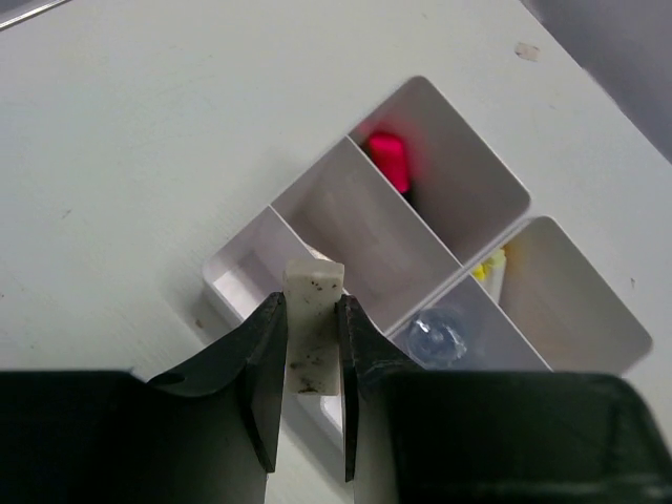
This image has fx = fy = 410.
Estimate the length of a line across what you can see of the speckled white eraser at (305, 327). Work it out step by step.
Actual size ≈ 1.2 cm
Edge pixels: (287, 327), (336, 328)
Size in pixels = √((336 - 287)² + (328 - 327)²) = 49 px
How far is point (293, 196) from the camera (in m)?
0.248
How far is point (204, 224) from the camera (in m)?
0.298
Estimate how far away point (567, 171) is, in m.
0.417
